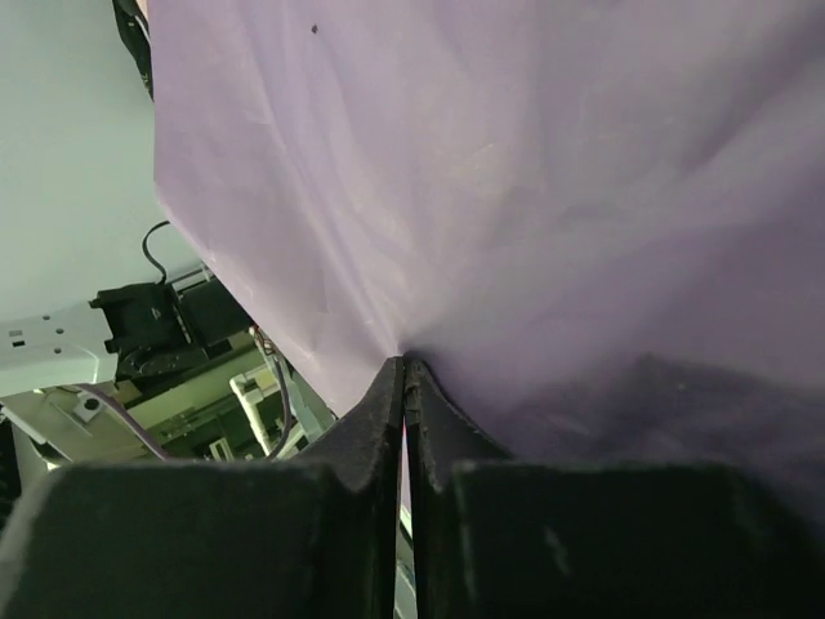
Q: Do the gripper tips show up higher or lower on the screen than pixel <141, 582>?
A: higher
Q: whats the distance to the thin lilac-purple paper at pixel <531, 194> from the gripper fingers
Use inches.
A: 2.8
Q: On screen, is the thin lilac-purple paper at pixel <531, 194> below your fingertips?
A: no
